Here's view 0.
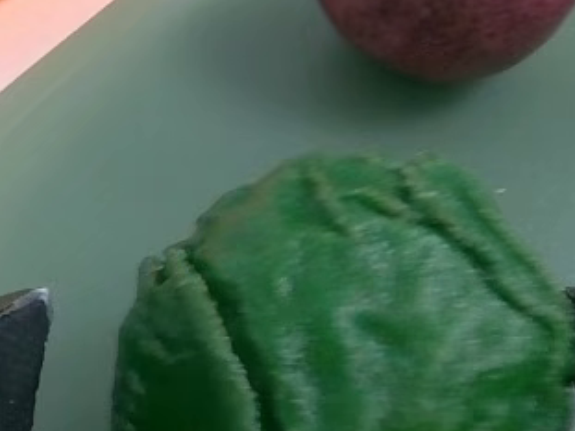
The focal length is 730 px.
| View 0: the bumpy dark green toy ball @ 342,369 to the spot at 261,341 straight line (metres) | 0.009 |
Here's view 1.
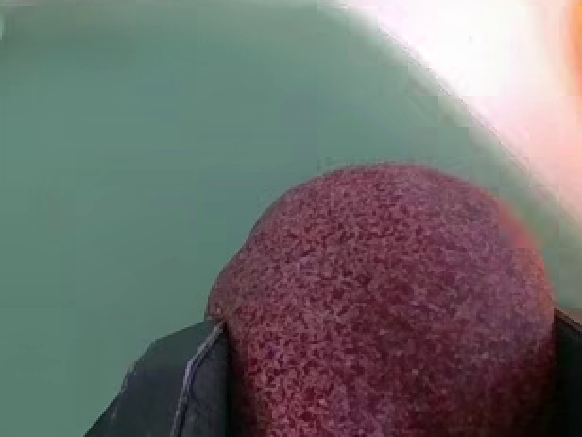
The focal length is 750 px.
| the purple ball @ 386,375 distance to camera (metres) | 0.081 |
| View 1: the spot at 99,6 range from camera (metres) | 0.211 |
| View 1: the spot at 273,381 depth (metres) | 0.086 |
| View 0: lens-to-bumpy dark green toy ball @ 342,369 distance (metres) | 0.080 |
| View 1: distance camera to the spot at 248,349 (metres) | 0.090 |
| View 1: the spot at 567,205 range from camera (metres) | 0.180 |
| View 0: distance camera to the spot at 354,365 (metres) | 0.081 |
